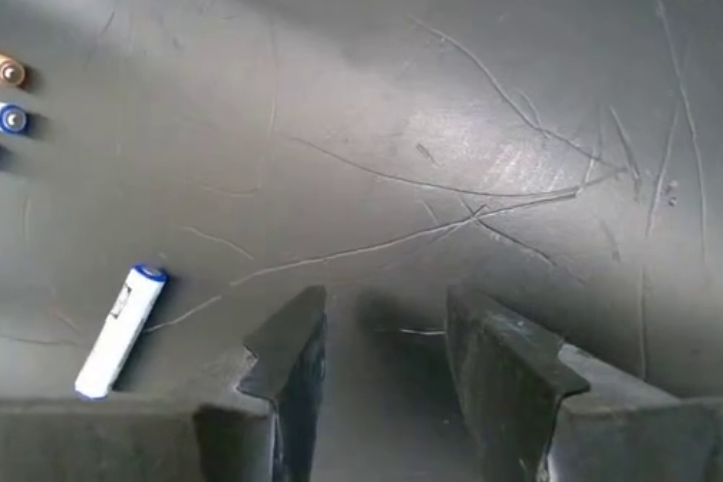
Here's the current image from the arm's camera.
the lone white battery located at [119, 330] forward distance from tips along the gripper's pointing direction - 1in
